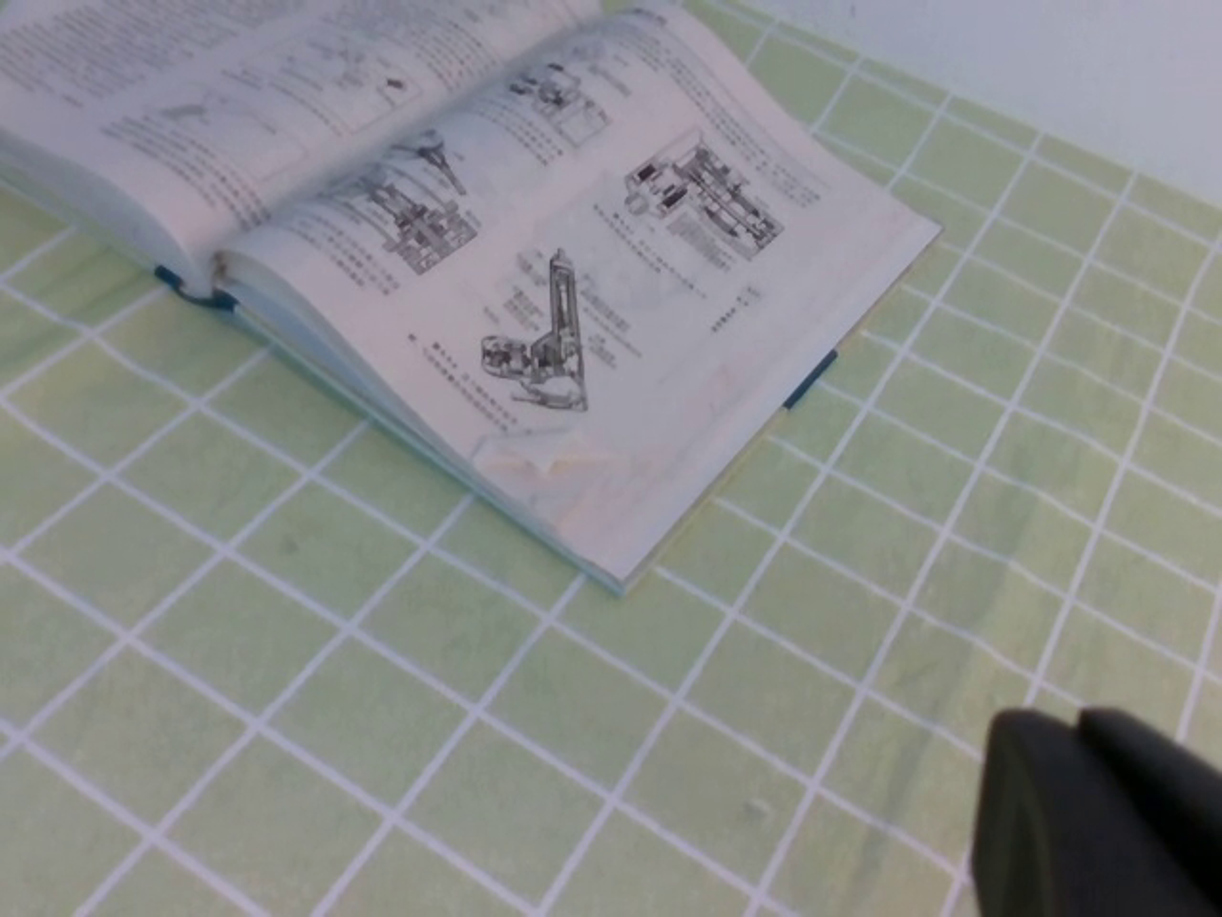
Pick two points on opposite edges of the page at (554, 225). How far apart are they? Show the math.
True size ~ 17.9 cm
Opposite edges: (433, 121), (772, 412)
Size in pixels = sqrt((772 - 433)**2 + (412 - 121)**2) = 447 px
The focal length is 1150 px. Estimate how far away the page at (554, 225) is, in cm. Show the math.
Distance = focal length * true size / size in pixels = 1150 * 17.9 / 447 = 46.1 cm
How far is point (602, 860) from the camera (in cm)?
33.0
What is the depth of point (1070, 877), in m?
0.09
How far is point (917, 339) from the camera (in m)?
0.49
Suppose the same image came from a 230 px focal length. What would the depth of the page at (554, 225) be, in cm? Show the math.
Distance = focal length * true size / size in pixels = 230 * 17.9 / 447 = 9.2 cm
